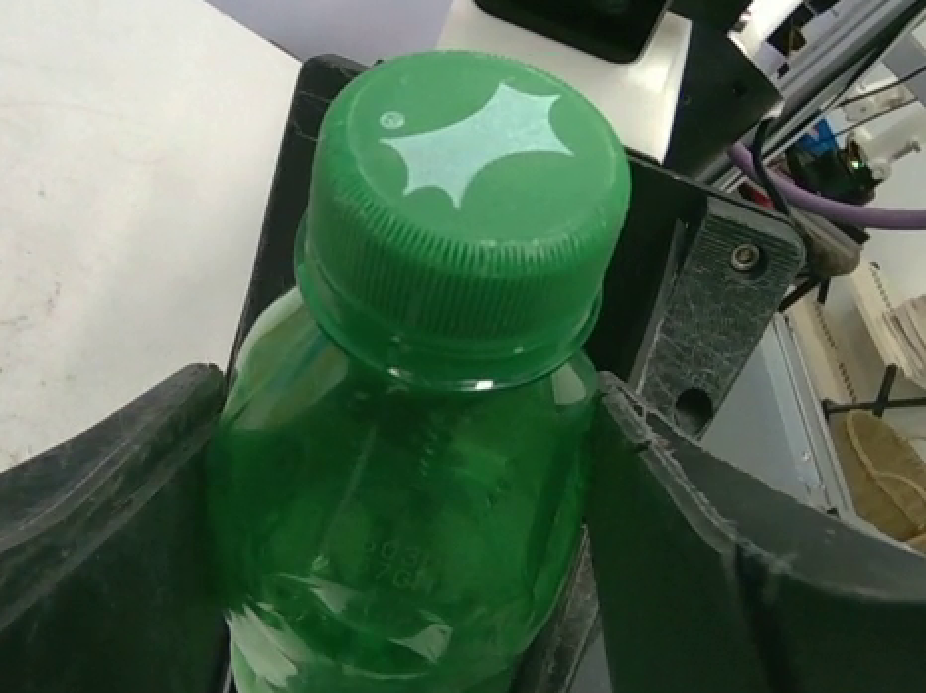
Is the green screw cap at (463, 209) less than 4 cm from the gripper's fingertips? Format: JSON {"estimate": false}
